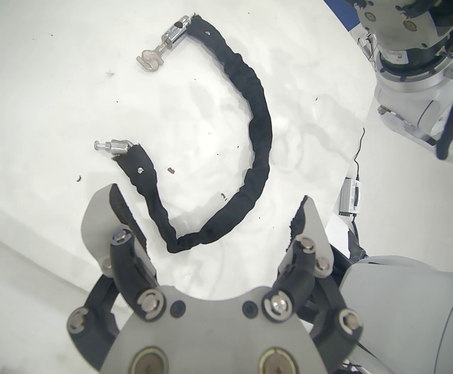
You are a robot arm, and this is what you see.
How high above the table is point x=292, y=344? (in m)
0.185 meters.

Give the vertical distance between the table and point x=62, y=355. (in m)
0.039 meters.

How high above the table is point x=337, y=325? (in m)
0.184 meters.

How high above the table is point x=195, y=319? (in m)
0.169 meters.

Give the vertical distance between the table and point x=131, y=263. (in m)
0.144 meters.

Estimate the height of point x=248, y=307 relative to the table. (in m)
0.172 meters.

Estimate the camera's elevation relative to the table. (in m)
0.224 meters.

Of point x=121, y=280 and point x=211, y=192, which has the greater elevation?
Point x=121, y=280.

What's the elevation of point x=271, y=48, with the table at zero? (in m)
0.000 meters.

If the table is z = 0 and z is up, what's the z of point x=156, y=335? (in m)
0.169 meters.

